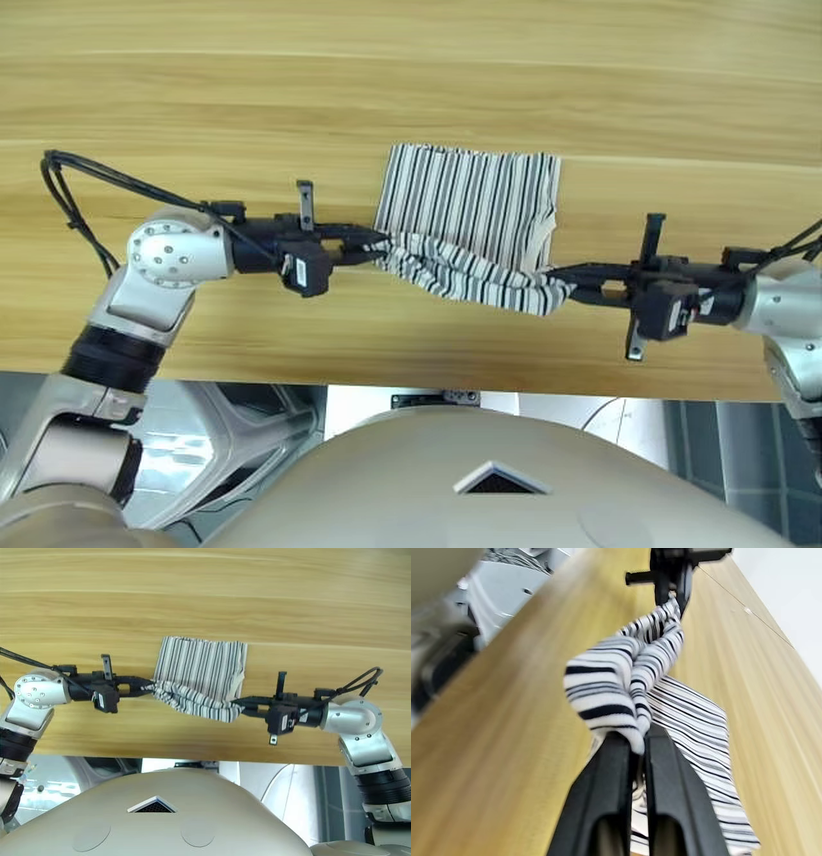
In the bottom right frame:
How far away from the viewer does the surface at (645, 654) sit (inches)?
4.4in
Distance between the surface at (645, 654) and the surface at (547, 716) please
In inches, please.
4.8in
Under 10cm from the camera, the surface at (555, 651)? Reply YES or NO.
NO
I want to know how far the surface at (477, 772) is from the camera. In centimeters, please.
14.1cm
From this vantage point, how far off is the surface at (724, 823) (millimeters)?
220mm
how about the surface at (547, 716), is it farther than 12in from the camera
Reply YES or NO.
NO
